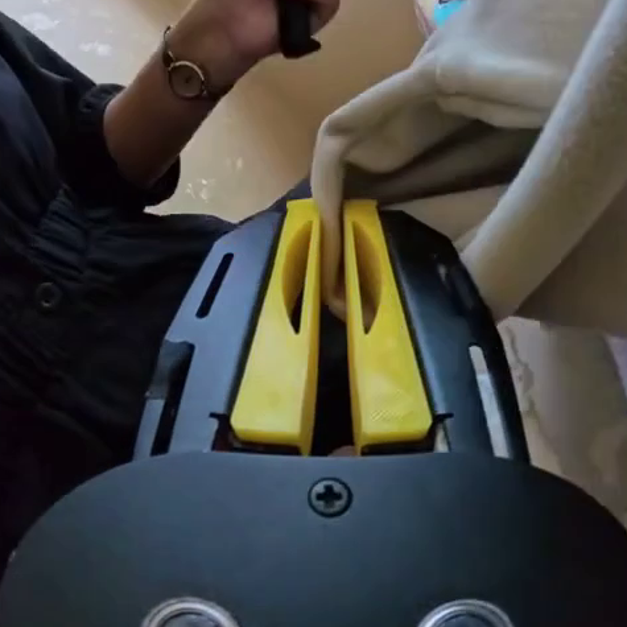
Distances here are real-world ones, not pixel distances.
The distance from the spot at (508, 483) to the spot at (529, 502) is 0.5 cm.
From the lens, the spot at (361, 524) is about 5.1 cm away.
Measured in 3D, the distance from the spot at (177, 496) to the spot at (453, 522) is 4.0 cm.
